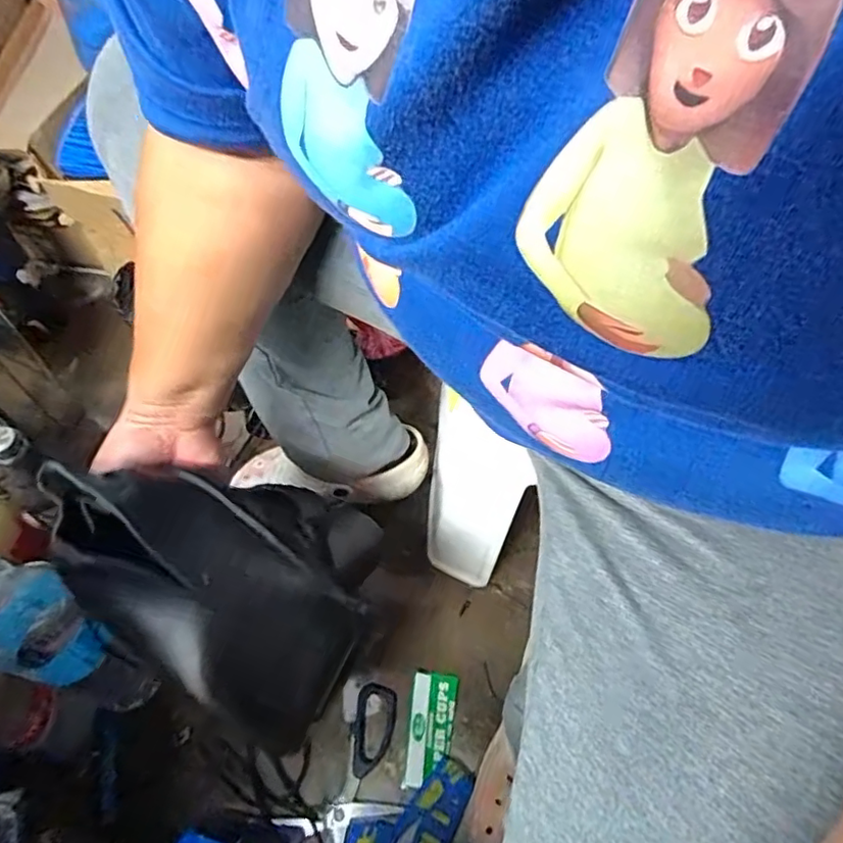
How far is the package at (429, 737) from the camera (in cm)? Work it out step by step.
Edges: (434, 671), (418, 788)
Physical span ~ 11.2 cm
Span in pixels = sqrt((434 - 418)**2 + (788 - 671)**2) = 118 px
Focal length ~ 610 px
Distance from the camera = focal length * physical span / span in pixels = 610 * 11.2 / 118 = 57.9 cm
